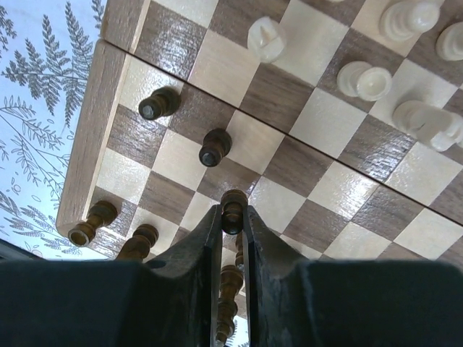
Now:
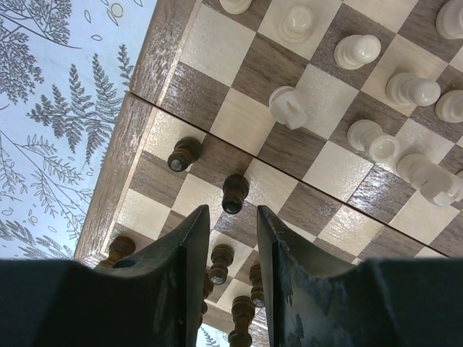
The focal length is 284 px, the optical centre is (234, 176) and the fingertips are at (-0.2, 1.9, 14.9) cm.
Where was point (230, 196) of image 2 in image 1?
[208, 148]
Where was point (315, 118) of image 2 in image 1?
[301, 61]
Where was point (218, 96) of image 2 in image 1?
[194, 40]
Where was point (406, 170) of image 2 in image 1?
[402, 117]
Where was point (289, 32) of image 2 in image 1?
out of view
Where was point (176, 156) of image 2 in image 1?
[148, 102]
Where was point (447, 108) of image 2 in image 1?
[449, 42]
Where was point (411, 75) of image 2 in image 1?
[407, 2]
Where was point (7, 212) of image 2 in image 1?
out of view
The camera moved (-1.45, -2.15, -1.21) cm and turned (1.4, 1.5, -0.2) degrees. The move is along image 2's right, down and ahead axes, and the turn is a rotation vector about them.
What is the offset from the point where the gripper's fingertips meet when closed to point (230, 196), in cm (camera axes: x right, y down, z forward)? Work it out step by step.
Same point in image 1: (208, 148)
Lens distortion: small
Corrected for the turn = (208, 148) rotated by (-1.4, -1.5, 0.2) degrees = (201, 155)
Parallax in y = 155 - 196 = -41 px
Pixels from centre = 155 - 176 = -21 px
Depth = (focal length × move down - pixels from centre × move ahead) / parallax = (284 × (-2.15) - (-21) × (-1.21)) / (-41) = (-610.6 - 25.41) / (-41) = -636.01 / (-41) = 15.5 cm
Right of the camera = (x - centre x) × depth / focal length = (230 - 234) × 15.5 / 284 = -0.2 cm
Down from the camera = (y - centre y) × depth / focal length = (196 - 176) × 15.5 / 284 = 1.1 cm
From the fingertips = (right, down, depth) - fingertips = (-0.2, 1.1, 15.5) - (-0.2, 1.9, 14.9) = (0.0, -0.8, 0.6) cm
Is that point where the fingertips would close? maybe
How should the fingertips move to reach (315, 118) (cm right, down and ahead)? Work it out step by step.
Same point in image 1: (301, 61)
Lens distortion: small
Corrected for the turn = (301, 61) rotated by (-1.4, -1.5, 0.2) degrees = (293, 70)
Parallax in y = 70 - 118 = -48 px
Pixels from centre = 70 - 176 = -106 px
Depth = (focal length × move down - pixels from centre × move ahead) / parallax = (284 × (-2.15) - (-106) × (-1.21)) / (-48) = (-610.6 - 128.26) / (-48) = -738.86 / (-48) = 15.4 cm
Right of the camera = (x - centre x) × depth / focal length = (315 - 234) × 15.4 / 284 = 4.4 cm
Down from the camera = (y - centre y) × depth / focal length = (118 - 176) × 15.4 / 284 = -3.1 cm
From the fingertips = (right, down, depth) - fingertips = (4.4, -3.1, 15.4) - (-0.2, 1.9, 14.9) = (4.6, -5.0, 0.5) cm
Is that point where the fingertips would close? no
